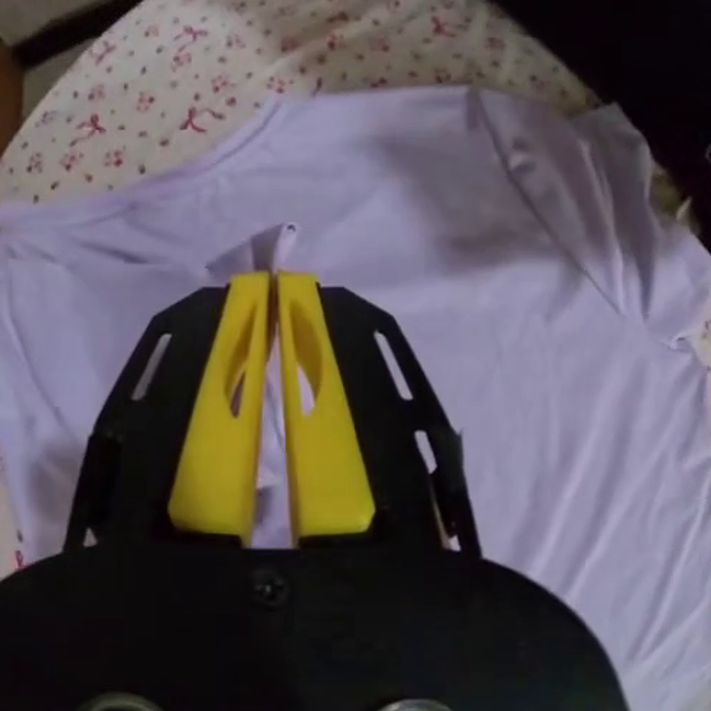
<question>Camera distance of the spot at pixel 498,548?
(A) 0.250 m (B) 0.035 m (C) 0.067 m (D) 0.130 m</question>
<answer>(A) 0.250 m</answer>
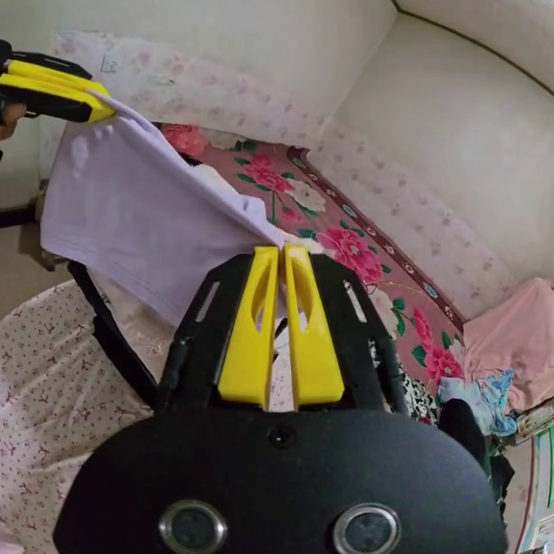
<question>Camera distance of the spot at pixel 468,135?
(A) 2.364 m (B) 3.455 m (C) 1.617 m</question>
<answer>(C) 1.617 m</answer>
